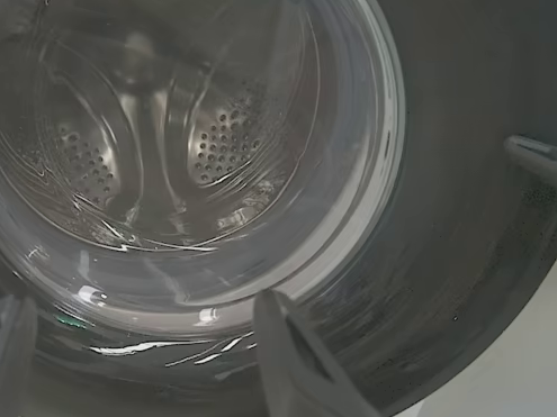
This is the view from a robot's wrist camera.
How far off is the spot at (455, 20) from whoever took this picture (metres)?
approx. 0.414 m

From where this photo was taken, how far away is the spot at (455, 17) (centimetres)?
approx. 41.4 cm

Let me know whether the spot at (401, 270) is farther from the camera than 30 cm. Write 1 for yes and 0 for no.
1

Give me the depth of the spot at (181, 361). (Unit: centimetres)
approx. 43.6 cm

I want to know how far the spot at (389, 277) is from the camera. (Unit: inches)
approx. 17.7 in

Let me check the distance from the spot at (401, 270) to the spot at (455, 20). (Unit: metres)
approx. 0.179 m

